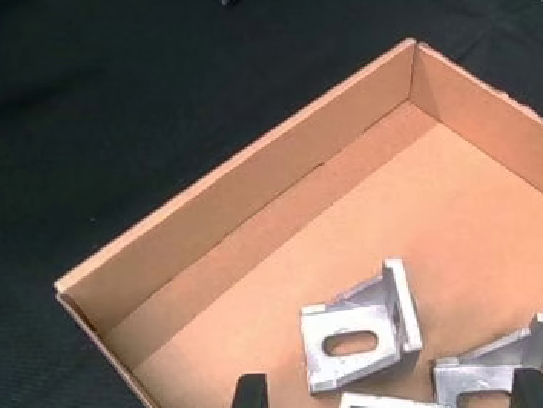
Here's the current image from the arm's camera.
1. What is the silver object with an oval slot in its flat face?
A metal corner bracket
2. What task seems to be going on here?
The gripper seems to be picking metal brackets out of a cardboard box.
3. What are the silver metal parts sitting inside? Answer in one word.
Box
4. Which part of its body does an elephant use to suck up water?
Its trunk
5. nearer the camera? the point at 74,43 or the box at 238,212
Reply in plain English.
In the comparison between the point at 74,43 and the box at 238,212, the closer to the camera is the box at 238,212.
